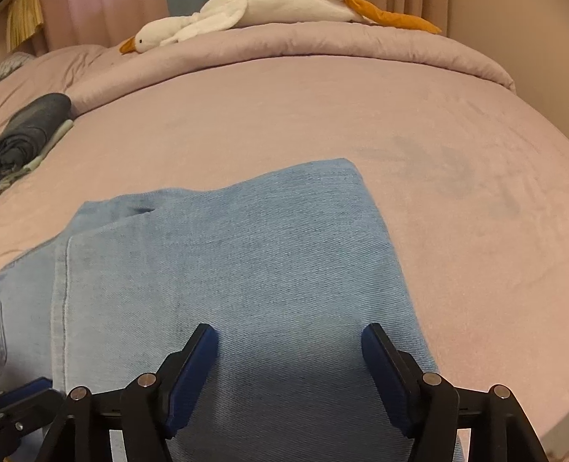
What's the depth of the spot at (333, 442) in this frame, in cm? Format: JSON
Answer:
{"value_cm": 7.8}
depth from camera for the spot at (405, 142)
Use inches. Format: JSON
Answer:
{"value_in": 8.7}
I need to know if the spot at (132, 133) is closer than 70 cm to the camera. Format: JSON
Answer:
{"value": true}
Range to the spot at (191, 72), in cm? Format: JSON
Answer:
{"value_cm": 48.5}
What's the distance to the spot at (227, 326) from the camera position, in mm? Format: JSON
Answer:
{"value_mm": 117}
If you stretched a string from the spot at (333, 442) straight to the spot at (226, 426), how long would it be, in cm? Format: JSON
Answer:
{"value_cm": 4.6}
